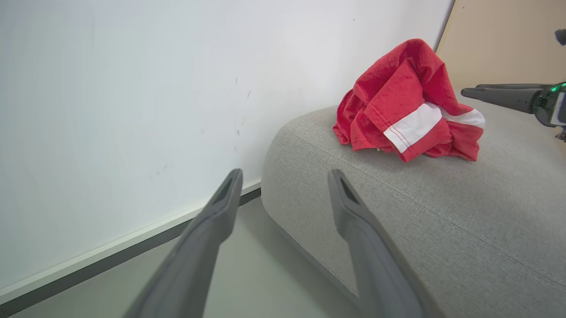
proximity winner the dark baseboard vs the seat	The seat
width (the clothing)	20.5 cm
